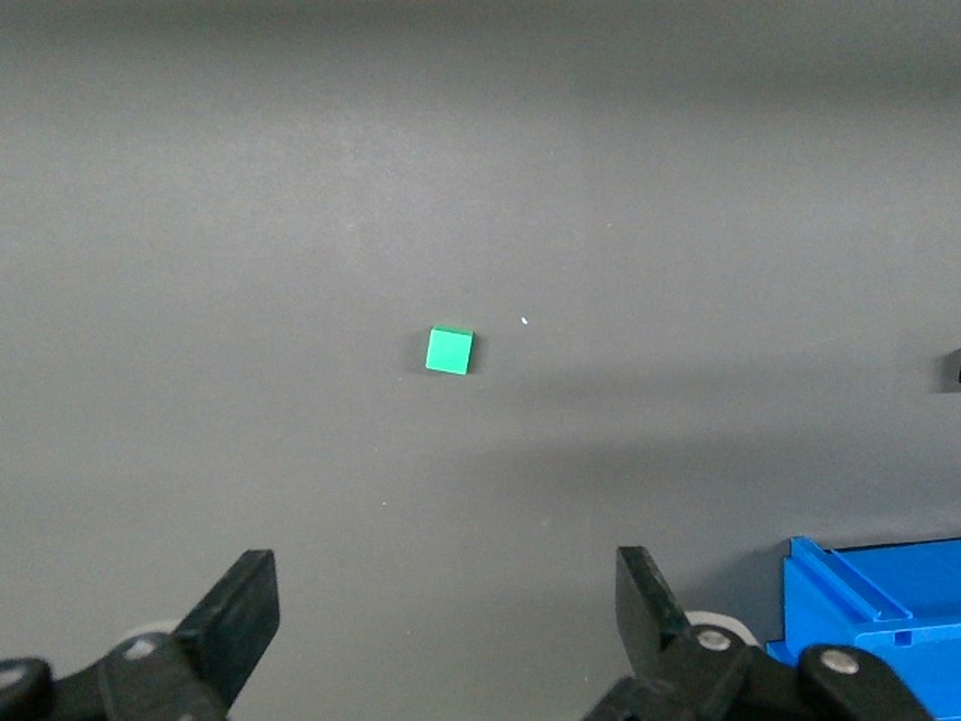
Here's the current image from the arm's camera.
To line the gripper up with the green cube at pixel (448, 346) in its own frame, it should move 2.3 centimetres left and 4.9 centimetres up.
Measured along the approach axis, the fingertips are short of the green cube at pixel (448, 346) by 35.9 centimetres.
